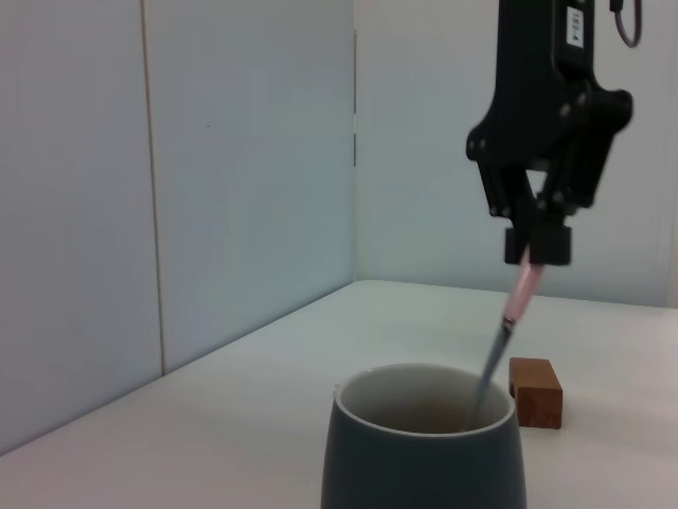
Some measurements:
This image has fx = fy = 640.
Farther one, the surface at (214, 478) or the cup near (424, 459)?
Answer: the surface at (214, 478)
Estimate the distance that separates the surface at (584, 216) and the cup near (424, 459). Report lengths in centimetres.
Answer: ~60.9 centimetres
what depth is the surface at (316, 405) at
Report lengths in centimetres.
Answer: ~48.4 centimetres
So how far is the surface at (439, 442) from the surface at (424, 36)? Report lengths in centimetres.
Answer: ~66.9 centimetres
